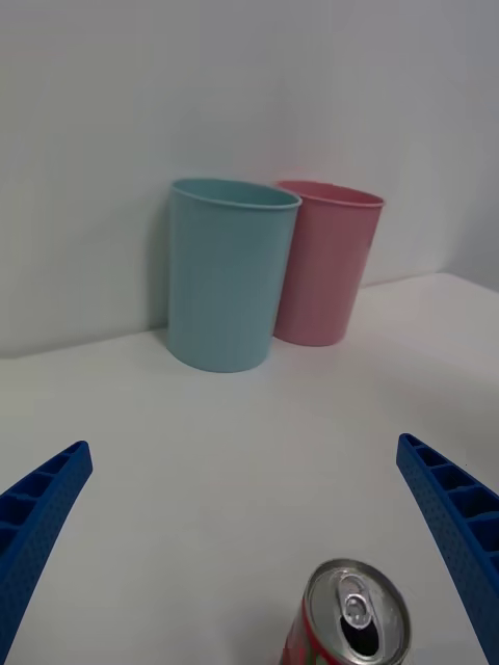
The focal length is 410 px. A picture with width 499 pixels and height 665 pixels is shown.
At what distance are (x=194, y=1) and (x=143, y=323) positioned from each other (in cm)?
40.4

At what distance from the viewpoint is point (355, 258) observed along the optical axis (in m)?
0.583

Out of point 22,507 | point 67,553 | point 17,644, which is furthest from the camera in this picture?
point 67,553

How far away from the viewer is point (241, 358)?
21.52 inches

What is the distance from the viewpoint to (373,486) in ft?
1.327

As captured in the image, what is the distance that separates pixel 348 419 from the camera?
1.623 ft

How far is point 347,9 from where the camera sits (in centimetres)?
56.7

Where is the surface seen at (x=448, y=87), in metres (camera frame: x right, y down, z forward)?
(0.372, -0.459, 0.751)

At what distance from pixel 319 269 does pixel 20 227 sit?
0.380m

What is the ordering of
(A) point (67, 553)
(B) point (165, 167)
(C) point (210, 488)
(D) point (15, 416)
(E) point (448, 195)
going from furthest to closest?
(E) point (448, 195) → (B) point (165, 167) → (D) point (15, 416) → (C) point (210, 488) → (A) point (67, 553)

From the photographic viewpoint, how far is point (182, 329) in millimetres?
539

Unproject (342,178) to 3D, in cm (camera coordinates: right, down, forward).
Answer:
(16.5, -27.3, 71.0)

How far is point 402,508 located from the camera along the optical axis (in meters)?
0.384

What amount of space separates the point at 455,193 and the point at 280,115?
0.556 m

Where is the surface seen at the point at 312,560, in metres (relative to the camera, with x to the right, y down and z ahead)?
(0.052, 0.182, 0.327)

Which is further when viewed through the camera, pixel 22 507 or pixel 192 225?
pixel 192 225

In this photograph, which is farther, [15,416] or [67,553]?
[15,416]

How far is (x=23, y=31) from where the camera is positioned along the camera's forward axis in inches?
15.21

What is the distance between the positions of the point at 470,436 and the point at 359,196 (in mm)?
393

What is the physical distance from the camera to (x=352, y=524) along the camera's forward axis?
1.187ft

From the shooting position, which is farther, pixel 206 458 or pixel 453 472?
pixel 206 458

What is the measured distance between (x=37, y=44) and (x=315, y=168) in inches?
16.37

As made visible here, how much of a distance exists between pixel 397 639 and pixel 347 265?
0.467 m
